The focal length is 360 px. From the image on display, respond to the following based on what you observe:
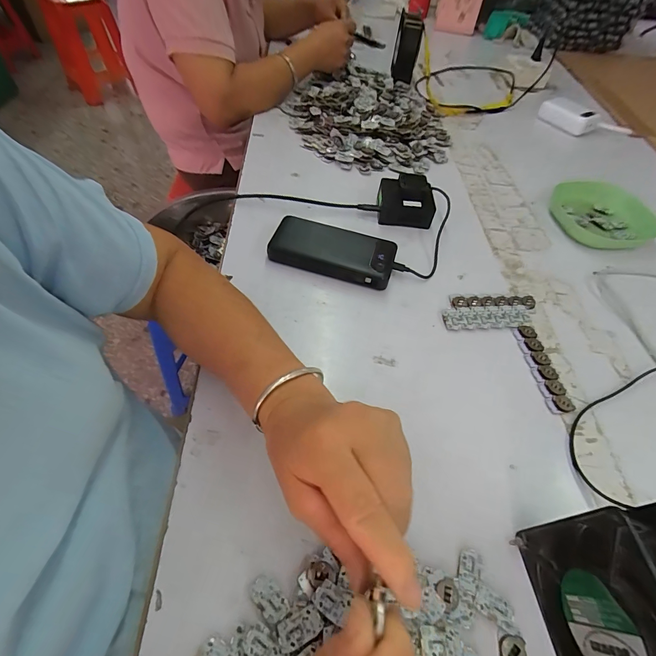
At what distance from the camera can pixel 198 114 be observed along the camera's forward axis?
2.469 ft

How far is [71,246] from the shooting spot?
0.799 feet

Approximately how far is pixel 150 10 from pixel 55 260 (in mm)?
637

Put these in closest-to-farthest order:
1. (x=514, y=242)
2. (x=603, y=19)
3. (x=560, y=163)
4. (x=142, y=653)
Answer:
(x=142, y=653) → (x=514, y=242) → (x=560, y=163) → (x=603, y=19)

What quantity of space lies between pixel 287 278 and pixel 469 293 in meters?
0.231

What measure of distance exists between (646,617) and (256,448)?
0.914 feet

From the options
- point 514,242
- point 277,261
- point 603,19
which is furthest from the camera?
point 603,19

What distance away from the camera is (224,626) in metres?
0.253

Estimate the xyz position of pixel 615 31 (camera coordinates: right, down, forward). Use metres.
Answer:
(0.891, -0.920, 1.131)

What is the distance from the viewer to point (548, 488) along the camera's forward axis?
0.329m

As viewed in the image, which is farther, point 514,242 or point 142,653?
point 514,242

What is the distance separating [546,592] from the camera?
0.269m

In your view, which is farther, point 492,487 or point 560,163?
point 560,163

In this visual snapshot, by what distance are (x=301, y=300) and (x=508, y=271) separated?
0.288 m

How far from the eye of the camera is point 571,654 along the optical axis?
9.76 inches

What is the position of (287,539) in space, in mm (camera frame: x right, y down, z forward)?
(-32, 169, 291)

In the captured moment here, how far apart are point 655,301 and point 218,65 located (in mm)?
747

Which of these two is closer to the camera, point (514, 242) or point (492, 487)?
point (492, 487)

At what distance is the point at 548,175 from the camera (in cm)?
75.7

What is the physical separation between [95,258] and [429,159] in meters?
0.570

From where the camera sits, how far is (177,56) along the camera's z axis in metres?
0.623

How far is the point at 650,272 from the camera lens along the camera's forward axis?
51.9 centimetres

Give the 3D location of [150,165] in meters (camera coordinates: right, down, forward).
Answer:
(-0.940, -0.861, 1.931)
